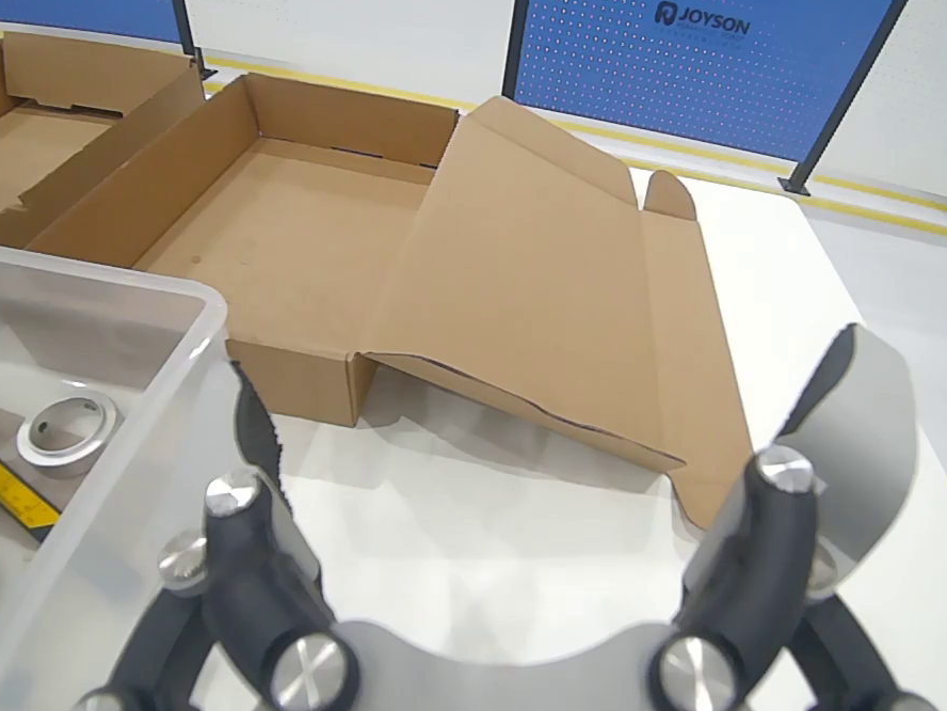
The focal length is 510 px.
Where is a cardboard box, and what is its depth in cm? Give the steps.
Location: (512, 278)
Endpoints: (105, 180), (726, 345)
Apparent span = √((726 - 105)² + (345 - 180)²) = 643 px
Physical span ≈ 48.0 cm
Depth = focal length × physical span / apparent span = 510 × 48.0 / 643 = 38.1 cm
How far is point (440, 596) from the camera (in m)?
0.26
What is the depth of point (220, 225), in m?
0.42
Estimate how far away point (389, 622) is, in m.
0.25
